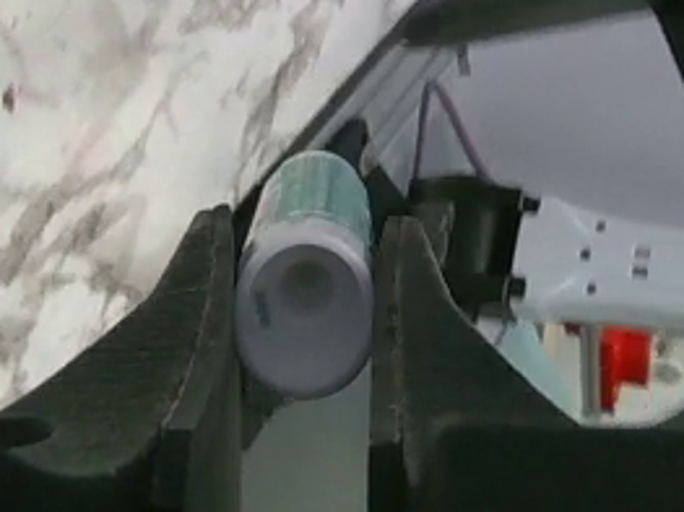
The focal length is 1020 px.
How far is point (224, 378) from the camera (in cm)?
9.1
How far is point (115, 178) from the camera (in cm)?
47.2
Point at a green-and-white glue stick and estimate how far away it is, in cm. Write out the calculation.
Position in the image: (305, 292)
Endpoints: (237, 275), (370, 275)
Apparent size = 370 - 237 = 133 px
Real size ~ 1.6 cm
Distance from the camera = focal length * real size / apparent size = 1020 * 1.6 / 133 = 12.3 cm
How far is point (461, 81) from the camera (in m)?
0.913
